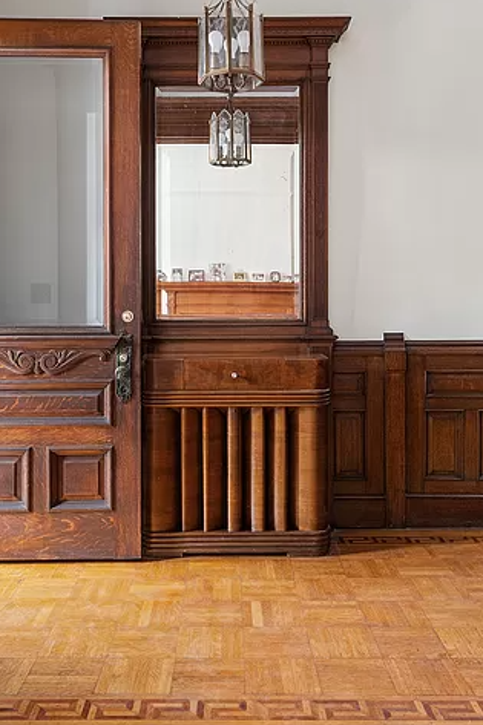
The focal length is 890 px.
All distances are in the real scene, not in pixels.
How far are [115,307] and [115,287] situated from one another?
0.26 ft

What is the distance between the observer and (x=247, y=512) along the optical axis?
3708 millimetres

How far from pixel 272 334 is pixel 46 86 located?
143cm

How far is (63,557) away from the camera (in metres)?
3.57

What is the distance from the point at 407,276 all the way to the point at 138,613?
1.92 m

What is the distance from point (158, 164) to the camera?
3895 mm

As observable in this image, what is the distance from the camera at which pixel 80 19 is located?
145 inches

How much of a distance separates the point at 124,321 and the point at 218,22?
3.95 feet

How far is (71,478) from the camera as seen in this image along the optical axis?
358 centimetres

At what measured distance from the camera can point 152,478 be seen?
362 centimetres

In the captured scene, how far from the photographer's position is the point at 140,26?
3.45 meters

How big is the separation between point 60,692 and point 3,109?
7.47ft

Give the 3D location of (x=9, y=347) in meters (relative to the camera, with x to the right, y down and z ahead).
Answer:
(-0.92, -0.06, 3.52)

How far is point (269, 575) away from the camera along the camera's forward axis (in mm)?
3407

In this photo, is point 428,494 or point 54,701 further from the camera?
point 428,494

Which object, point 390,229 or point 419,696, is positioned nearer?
point 419,696

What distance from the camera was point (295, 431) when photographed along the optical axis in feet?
12.1

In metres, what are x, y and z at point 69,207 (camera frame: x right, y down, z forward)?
(-0.71, -0.64, 3.62)

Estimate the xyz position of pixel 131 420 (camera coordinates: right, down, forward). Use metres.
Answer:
(-0.44, 0.23, 3.56)

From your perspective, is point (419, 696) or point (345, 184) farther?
point (345, 184)

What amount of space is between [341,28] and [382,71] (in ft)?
0.92
